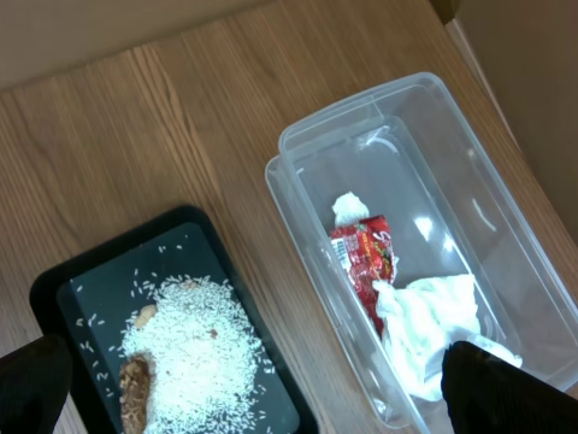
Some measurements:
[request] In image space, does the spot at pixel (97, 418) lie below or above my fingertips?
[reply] In the camera image, the spot at pixel (97, 418) is below the fingertips.
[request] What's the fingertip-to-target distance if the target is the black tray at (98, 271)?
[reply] The fingertips are 35.6 cm from the black tray at (98, 271).
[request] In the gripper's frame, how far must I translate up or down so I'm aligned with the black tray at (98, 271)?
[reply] The up/down offset of the black tray at (98, 271) from the tool axis, in the gripper's own frame, is 15.7 cm down.
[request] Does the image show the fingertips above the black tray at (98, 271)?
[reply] No.
